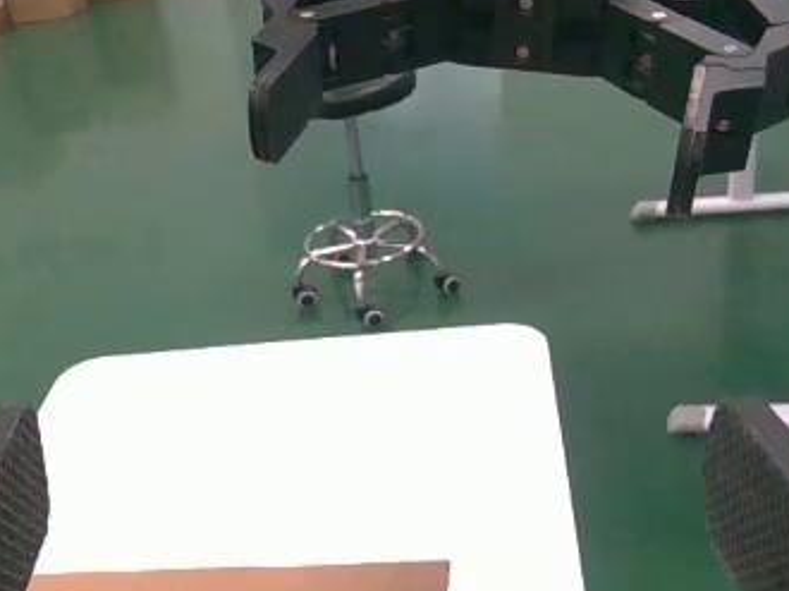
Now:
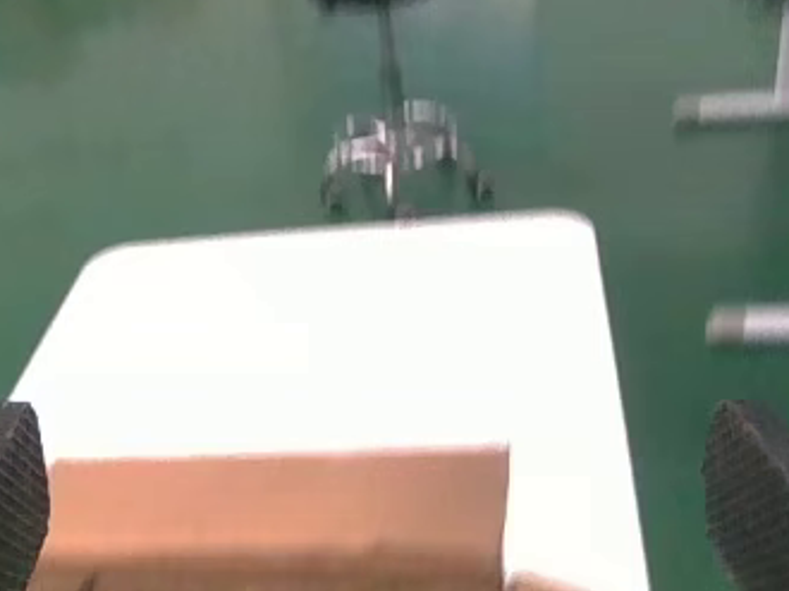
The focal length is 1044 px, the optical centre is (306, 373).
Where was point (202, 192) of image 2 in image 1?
[176, 291]
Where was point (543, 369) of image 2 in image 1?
[498, 473]
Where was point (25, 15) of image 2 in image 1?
[5, 119]
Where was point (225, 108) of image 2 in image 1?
[200, 209]
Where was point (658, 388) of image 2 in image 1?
[621, 482]
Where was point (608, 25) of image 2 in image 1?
[568, 128]
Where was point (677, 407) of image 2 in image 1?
[640, 501]
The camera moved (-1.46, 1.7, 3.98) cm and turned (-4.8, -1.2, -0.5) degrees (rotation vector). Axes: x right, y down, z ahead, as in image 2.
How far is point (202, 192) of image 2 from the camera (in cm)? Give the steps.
In image 1: (176, 291)
Lens distortion: small
Corrected for the turn = (176, 291) rotated by (4.8, 1.2, 0.5) degrees = (198, 201)
Parallax in y = 201 − 192 = 9 px, too small to triangulate
Depth ≈ 265.2 cm
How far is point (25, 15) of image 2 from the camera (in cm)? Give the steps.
In image 1: (5, 119)
Lens distortion: small
Corrected for the turn = (5, 119) rotated by (4.8, 1.2, 0.5) degrees = (24, 23)
Parallax in y = 23 − 15 = 8 px, too small to triangulate
Depth ≈ 363.6 cm
